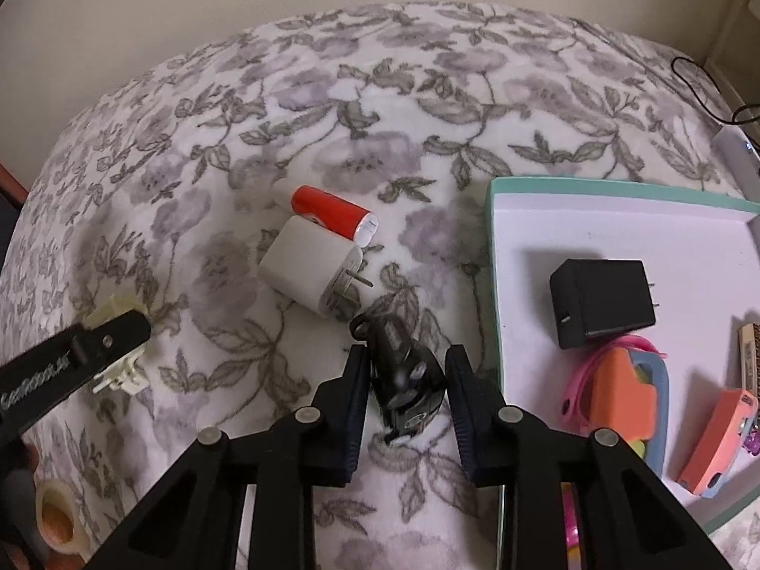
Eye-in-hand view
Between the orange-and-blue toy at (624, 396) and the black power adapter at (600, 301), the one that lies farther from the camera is the black power adapter.
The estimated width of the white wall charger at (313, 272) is 4.8 centimetres.
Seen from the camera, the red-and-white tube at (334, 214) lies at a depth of 17.2 centimetres.
